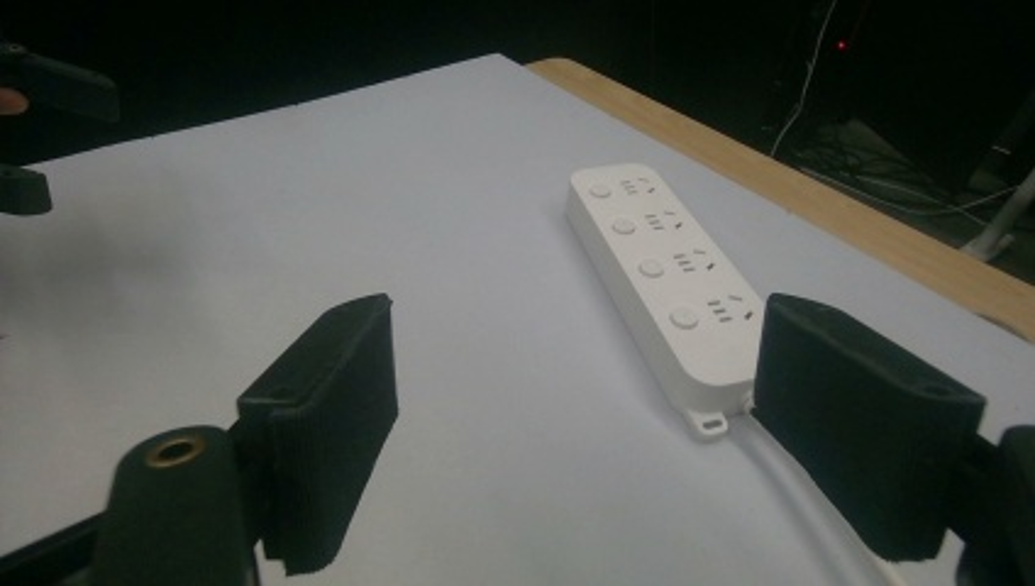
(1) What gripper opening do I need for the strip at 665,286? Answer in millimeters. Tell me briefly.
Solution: The span of the strip at 665,286 from edge to edge is 73 mm.
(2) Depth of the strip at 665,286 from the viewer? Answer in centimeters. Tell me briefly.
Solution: The range from the camera to the strip at 665,286 is 30.5 cm.
